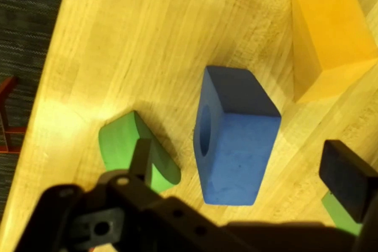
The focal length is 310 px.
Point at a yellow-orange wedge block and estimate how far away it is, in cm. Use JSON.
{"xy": [332, 27], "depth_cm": 20.4}
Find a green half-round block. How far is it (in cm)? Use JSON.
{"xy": [119, 141], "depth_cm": 24.8}
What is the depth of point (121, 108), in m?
0.263
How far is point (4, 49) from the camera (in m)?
1.196
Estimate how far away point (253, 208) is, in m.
0.333
